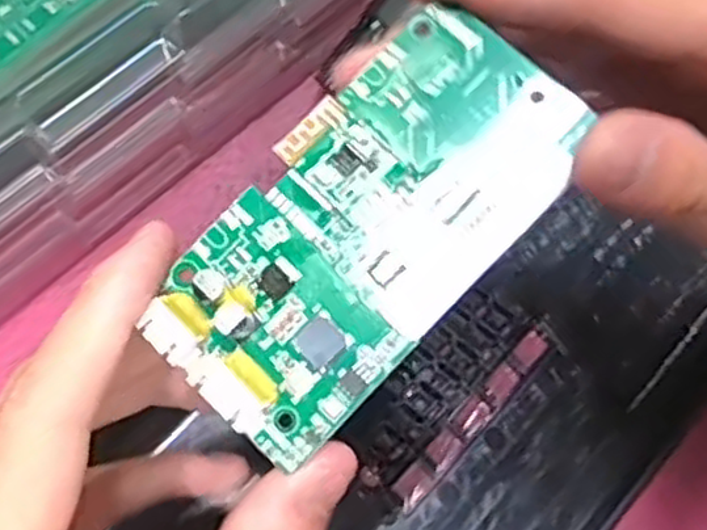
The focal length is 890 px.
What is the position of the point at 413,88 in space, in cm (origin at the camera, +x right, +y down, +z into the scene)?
(1.3, -3.8, 18.6)

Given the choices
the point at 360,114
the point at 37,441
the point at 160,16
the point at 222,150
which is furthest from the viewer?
the point at 222,150

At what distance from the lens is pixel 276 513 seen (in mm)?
175

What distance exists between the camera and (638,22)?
177 mm

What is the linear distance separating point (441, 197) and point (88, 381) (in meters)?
0.078

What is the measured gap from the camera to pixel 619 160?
0.557 ft

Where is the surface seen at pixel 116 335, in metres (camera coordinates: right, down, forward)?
(-0.045, 0.013, 0.171)

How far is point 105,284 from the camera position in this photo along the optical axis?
17.5cm

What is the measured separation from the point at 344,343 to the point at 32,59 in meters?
0.165

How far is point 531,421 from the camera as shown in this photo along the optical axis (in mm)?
298

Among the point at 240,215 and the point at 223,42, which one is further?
the point at 223,42

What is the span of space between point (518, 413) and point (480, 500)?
32 millimetres

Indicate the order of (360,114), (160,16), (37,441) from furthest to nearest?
(160,16) > (360,114) > (37,441)

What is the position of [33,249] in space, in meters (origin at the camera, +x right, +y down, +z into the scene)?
(-0.109, -0.006, 0.304)

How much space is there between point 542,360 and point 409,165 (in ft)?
0.475

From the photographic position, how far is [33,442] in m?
0.160

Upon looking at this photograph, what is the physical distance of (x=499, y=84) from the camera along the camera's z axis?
0.602 feet

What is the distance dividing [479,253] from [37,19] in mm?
181

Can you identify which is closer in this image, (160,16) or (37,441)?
(37,441)

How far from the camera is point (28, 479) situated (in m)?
0.158

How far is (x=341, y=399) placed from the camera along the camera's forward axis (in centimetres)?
17.7
